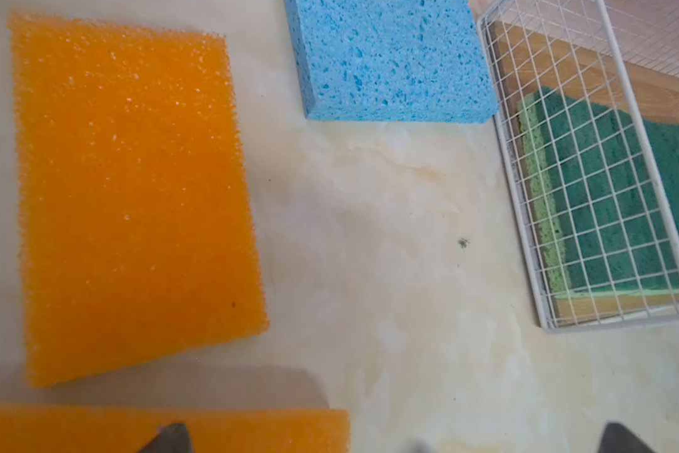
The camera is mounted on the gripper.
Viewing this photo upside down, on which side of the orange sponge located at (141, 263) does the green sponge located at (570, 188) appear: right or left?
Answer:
left
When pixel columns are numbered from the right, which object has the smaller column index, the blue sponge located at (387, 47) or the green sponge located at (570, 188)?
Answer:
the green sponge
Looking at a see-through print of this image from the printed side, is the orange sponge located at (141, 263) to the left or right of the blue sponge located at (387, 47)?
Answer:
left
